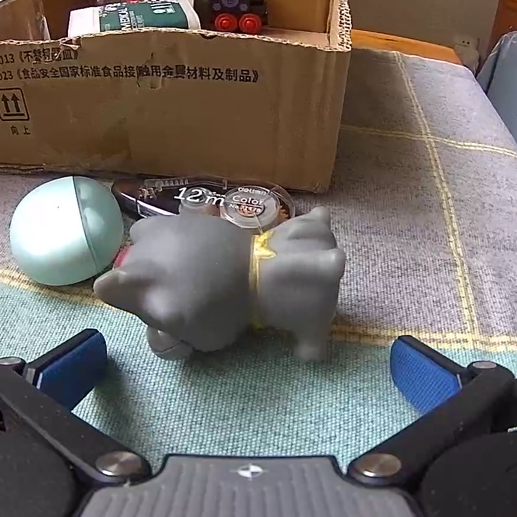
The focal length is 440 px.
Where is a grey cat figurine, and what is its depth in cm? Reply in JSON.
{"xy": [200, 278], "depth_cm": 11.5}
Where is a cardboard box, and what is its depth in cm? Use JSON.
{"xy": [161, 102], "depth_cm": 18.4}
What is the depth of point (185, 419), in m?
0.133
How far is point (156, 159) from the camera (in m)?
0.207
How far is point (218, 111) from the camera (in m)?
0.184
